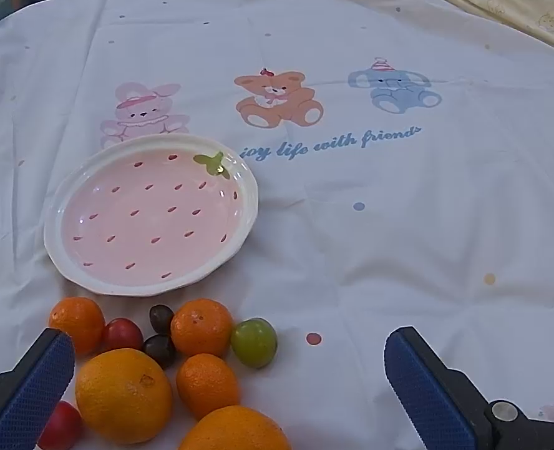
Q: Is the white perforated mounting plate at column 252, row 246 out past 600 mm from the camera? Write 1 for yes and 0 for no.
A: Not in view
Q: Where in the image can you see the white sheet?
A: column 432, row 245
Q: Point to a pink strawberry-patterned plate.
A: column 151, row 217
